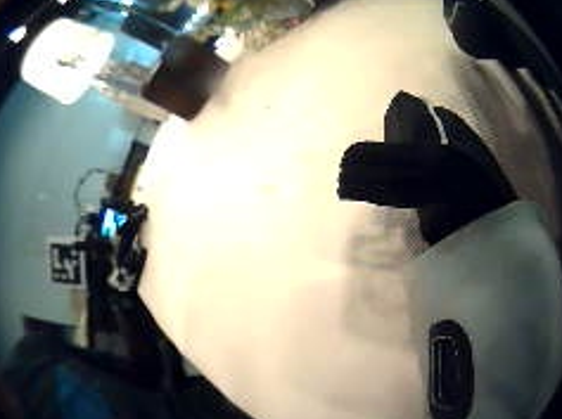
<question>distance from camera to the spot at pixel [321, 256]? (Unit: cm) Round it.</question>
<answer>around 7 cm</answer>
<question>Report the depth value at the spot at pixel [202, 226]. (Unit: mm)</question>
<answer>around 134 mm</answer>
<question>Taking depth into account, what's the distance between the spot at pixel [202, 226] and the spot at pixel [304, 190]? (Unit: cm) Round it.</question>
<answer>around 9 cm</answer>
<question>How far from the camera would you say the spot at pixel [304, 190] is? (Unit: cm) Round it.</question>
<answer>around 8 cm</answer>
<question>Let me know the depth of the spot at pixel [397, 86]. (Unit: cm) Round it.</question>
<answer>around 6 cm</answer>
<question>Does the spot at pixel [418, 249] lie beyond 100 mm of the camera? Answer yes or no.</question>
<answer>no</answer>
